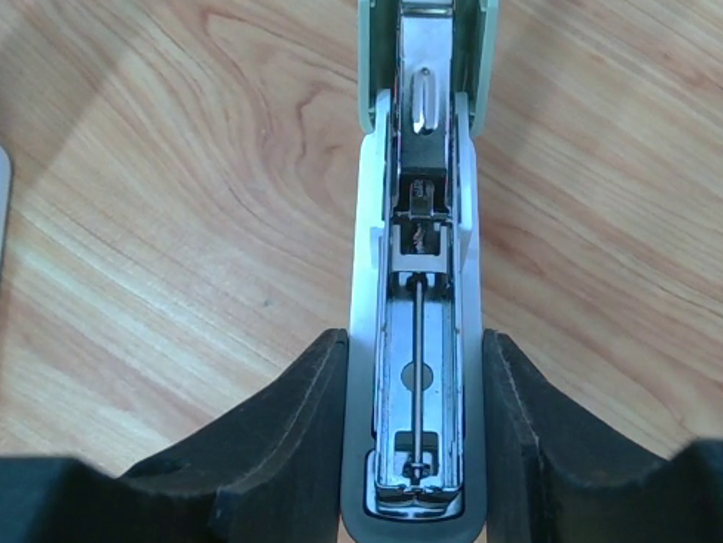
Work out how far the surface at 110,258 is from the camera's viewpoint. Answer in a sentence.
Relative to the camera, the surface at 110,258 sits at a depth of 20.1 centimetres.
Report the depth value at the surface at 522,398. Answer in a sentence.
From the look of it, the surface at 522,398 is 9.9 centimetres from the camera.
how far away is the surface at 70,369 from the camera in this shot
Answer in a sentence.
The camera sees the surface at 70,369 at a depth of 20.2 centimetres.
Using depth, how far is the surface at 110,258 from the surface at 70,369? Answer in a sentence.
From the surface at 110,258 to the surface at 70,369 it is 3.6 centimetres.
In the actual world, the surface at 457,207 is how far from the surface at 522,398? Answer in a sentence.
A string stretched from the surface at 457,207 to the surface at 522,398 would measure 4.6 centimetres.
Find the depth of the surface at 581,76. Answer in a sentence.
Relative to the camera, the surface at 581,76 sits at a depth of 18.8 centimetres.
